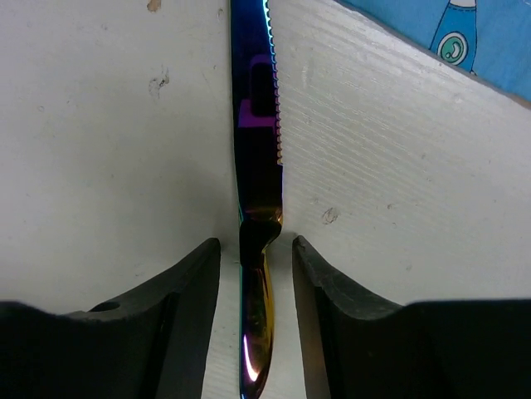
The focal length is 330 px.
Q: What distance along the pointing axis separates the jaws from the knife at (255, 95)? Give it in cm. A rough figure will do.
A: roughly 3 cm
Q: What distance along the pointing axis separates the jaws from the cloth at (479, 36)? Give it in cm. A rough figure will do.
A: roughly 4 cm
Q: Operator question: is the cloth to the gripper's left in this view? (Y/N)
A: N
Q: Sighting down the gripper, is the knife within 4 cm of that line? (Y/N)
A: N
